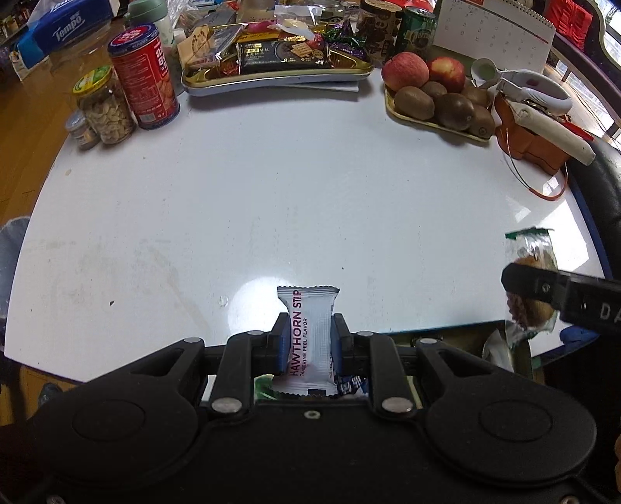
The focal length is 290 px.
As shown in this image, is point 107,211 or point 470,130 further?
point 470,130

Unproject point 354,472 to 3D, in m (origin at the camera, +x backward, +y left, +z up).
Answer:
(-0.042, -0.008, -0.041)

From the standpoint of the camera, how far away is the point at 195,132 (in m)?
0.367

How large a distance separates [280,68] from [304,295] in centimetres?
35.2

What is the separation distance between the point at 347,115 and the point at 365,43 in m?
0.187

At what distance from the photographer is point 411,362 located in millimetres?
92

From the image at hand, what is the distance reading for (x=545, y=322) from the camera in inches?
5.51

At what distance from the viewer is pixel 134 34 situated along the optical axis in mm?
240

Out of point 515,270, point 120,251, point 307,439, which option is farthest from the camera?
point 120,251

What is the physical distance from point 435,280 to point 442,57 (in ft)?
1.267

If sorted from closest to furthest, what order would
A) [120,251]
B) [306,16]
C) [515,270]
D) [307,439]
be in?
[307,439] < [515,270] < [120,251] < [306,16]

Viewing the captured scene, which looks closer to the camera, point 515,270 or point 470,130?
point 515,270

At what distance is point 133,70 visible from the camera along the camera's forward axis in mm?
267

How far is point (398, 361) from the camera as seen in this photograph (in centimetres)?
7.9

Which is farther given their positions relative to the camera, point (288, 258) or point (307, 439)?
point (288, 258)

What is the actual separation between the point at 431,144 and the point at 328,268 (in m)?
0.255

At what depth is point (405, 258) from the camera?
1.007ft

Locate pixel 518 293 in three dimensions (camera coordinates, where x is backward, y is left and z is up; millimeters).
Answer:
(-141, -123, -25)

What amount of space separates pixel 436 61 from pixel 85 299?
625mm

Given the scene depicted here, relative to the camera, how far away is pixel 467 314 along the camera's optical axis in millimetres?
283

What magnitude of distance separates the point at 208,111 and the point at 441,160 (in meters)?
0.356

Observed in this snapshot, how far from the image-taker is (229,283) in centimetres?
28.2

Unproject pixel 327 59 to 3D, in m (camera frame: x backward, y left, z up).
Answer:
(-0.367, -0.021, 0.292)
